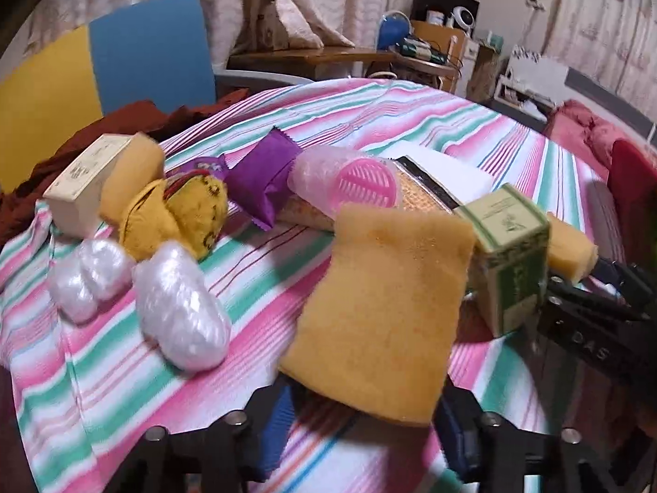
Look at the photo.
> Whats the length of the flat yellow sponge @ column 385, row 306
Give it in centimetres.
7.2 cm
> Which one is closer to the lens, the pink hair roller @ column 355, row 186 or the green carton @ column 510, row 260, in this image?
the green carton
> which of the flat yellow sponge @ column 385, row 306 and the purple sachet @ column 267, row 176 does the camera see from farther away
the purple sachet
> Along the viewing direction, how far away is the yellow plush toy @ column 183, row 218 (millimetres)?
137 mm
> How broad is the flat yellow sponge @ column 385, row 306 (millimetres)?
51 mm
